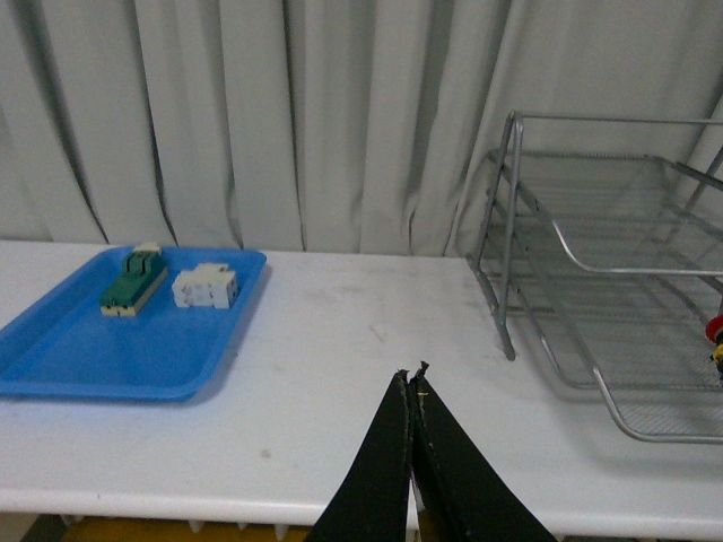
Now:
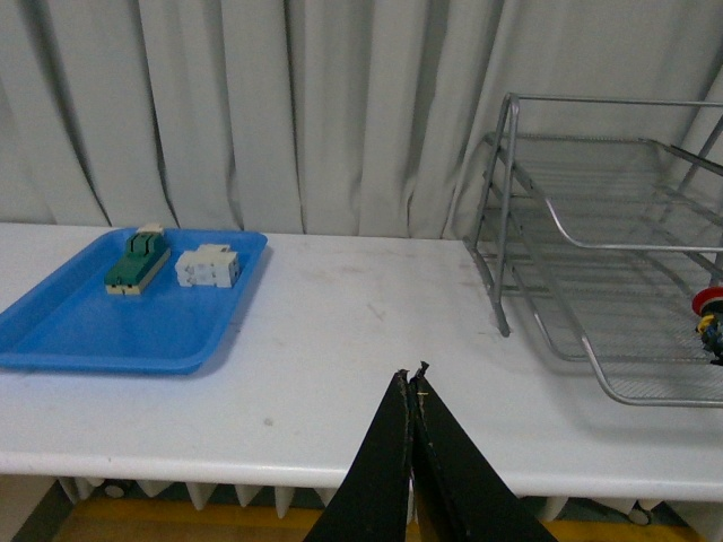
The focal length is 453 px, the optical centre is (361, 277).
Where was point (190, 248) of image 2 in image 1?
[187, 268]
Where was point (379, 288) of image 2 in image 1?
[380, 309]
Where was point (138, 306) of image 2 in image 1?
[133, 329]
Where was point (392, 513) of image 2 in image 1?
on the gripper
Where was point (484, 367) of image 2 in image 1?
[489, 394]
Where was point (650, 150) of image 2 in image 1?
[655, 167]
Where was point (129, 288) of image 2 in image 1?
[124, 309]
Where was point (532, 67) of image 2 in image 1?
[536, 84]
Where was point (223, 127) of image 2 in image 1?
[221, 144]
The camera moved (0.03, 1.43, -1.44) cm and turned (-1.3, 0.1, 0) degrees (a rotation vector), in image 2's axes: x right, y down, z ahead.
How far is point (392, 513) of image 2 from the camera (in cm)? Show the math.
Match in image 1: it moves with the camera, so can't triangulate
Estimated depth ≈ 6.2 cm
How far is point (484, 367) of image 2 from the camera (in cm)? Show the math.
Match in image 1: (489, 394)
Lens distortion: small
Corrected for the turn = (489, 394) rotated by (1.3, -0.1, 0) degrees = (487, 383)
Shift in y = 383 - 367 = 16 px
Pixels from centre = 383 - 277 = 106 px
Depth = (focal length * move down - pixels from centre * move ahead) / shift = (453 * 1.43 - 106 * (-1.44)) / 16 = (647.79 - (-152.64)) / 16 = 800.43 / 16 = 50.0 cm
